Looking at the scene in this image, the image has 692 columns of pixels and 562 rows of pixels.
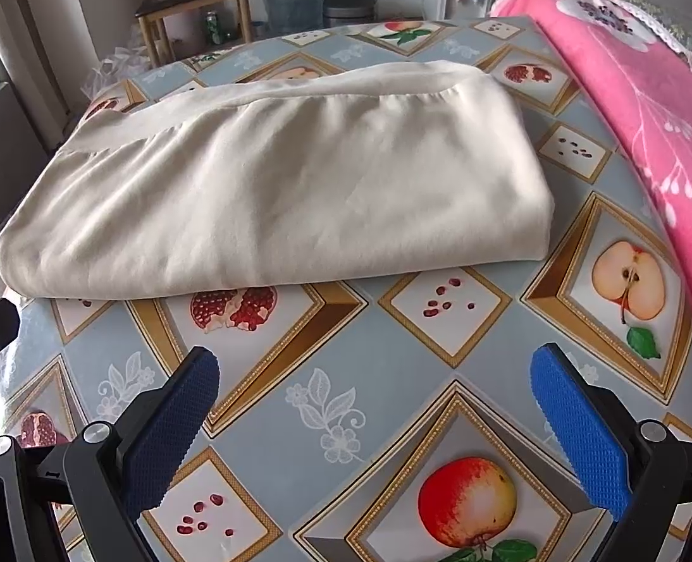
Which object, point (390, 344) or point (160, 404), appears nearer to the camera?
point (160, 404)

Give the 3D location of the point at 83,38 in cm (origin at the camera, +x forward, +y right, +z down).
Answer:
(110.8, -113.7, -96.4)

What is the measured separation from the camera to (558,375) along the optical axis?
93 mm

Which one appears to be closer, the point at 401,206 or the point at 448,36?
the point at 401,206

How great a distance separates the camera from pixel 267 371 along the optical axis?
0.230 metres

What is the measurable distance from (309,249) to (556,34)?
0.552 meters

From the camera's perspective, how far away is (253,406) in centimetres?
21.8

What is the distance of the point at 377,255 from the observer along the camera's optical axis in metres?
0.242

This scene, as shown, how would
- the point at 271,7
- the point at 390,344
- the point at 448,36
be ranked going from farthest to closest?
the point at 271,7
the point at 448,36
the point at 390,344

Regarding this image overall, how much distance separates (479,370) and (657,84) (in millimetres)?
491

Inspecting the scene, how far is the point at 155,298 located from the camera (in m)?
0.263

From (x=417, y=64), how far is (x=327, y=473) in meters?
0.392

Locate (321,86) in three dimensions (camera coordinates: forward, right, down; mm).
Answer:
(338, -26, -184)

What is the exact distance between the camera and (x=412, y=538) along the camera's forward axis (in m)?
0.171

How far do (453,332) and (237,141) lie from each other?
210 millimetres

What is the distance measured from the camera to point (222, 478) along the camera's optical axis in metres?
0.193

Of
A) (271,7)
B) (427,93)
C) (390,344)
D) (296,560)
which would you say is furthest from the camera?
(271,7)

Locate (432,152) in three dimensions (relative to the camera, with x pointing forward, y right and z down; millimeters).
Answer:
(290, 68, -101)

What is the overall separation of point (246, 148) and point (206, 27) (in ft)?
5.756

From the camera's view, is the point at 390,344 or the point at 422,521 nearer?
the point at 422,521

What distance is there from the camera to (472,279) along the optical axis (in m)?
0.253

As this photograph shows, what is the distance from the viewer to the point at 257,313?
9.99 inches

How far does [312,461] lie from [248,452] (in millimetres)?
36
